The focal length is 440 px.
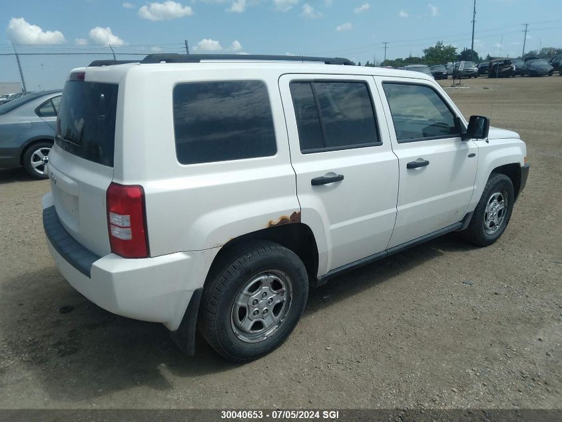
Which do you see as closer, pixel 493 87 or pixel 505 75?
pixel 493 87

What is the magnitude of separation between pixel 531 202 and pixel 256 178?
5439mm

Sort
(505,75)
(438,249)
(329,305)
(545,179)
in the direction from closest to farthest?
1. (329,305)
2. (438,249)
3. (545,179)
4. (505,75)

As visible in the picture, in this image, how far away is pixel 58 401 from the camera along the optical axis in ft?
8.74

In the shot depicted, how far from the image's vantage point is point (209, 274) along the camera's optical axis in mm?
2748

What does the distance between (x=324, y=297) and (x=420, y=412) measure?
149cm

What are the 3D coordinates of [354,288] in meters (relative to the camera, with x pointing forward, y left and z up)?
(4.09, -0.68, -0.72)

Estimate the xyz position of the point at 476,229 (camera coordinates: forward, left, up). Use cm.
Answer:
(475, -210, -20)

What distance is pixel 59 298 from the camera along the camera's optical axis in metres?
3.88

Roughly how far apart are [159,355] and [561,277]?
3.72 meters

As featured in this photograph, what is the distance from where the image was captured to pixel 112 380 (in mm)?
2855

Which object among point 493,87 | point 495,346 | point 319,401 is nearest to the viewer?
point 319,401

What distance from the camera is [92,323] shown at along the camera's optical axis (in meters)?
3.49

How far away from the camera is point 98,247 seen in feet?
8.64

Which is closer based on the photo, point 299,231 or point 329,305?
point 299,231

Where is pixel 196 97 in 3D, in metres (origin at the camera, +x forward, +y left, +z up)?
(2.61, 0.50, 0.67)

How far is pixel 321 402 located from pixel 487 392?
1.04 m

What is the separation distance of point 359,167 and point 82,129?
1951 millimetres

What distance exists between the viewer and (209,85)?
2662 mm

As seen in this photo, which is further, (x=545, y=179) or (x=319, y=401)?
(x=545, y=179)

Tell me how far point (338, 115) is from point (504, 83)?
33.0 meters

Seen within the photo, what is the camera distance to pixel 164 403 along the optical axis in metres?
2.66

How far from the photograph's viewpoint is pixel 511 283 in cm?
411
